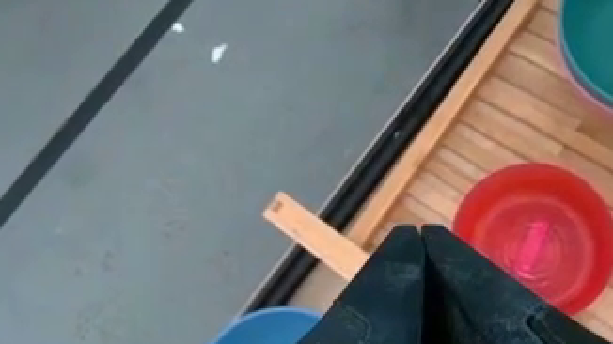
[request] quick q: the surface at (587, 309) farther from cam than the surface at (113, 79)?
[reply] No
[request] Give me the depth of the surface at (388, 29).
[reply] ~1.56 m
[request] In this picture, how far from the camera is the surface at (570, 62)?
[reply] ~0.42 m
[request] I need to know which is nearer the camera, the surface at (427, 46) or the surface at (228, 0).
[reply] The surface at (427, 46)
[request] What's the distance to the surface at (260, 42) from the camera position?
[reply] ~1.68 m
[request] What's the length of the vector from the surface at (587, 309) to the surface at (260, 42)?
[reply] ~1.36 m
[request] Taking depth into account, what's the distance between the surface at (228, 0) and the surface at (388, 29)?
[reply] ~0.50 m
